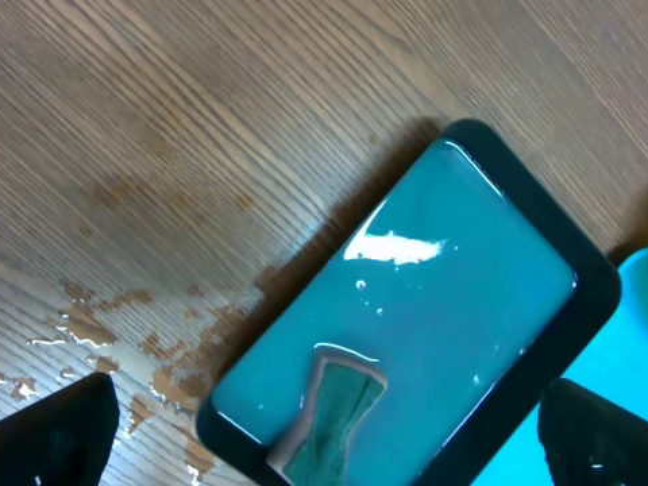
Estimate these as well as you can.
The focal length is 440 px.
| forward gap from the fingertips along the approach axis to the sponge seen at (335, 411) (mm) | 144 |
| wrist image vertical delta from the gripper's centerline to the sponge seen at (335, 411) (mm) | down 157 |
